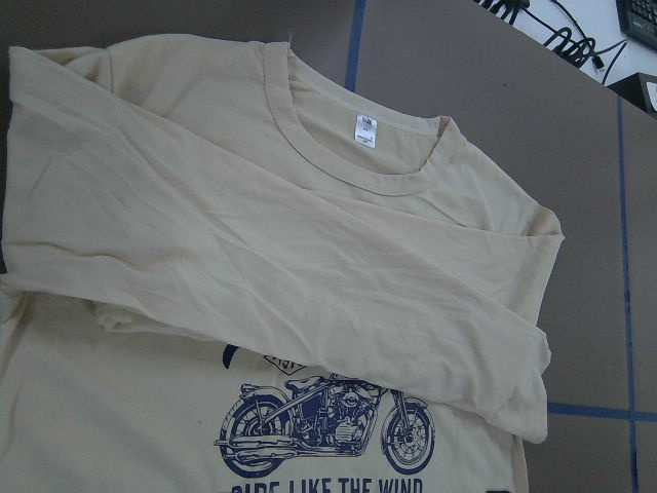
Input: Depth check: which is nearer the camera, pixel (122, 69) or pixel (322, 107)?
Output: pixel (122, 69)
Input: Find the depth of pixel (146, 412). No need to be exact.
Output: around 0.28 metres
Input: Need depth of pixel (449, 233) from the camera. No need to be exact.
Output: around 0.42 metres
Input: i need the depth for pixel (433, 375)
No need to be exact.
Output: around 0.38 metres
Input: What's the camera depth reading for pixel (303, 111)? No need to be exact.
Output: around 0.37 metres
